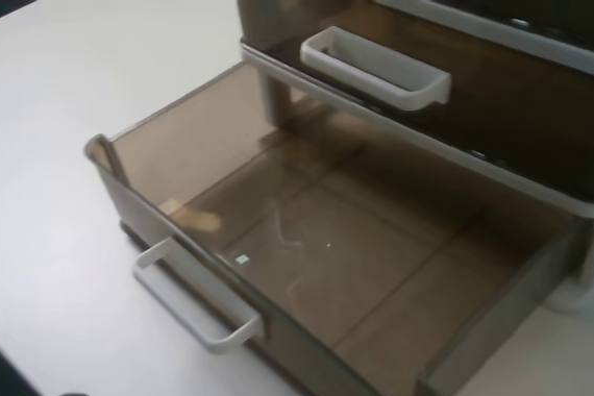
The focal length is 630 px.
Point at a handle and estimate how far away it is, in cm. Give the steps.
Pixel: (404, 82)
Endpoints: (304, 41), (447, 100)
Span in the image = √((447 - 304)² + (100 - 41)²) = 155 px
True span ≈ 10.4 cm
Depth = focal length × true span / span in the image = 630 × 10.4 / 155 = 42.3 cm
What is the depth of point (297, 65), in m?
0.492
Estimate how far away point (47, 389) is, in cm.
43.5
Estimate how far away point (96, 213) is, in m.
0.538
